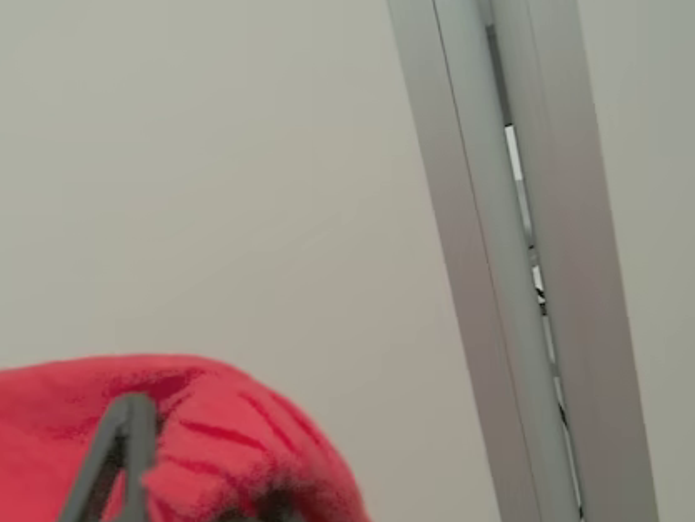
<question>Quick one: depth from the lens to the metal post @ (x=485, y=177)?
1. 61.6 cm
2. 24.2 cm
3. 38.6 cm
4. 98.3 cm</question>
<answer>3</answer>
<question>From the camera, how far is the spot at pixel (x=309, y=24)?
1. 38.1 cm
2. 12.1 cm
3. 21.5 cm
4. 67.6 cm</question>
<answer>1</answer>
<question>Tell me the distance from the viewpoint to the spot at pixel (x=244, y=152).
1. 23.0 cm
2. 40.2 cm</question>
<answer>2</answer>
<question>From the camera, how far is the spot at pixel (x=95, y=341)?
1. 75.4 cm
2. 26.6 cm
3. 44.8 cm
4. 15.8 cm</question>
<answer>3</answer>
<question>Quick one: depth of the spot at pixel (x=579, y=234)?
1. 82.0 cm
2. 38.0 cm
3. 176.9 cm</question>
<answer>2</answer>
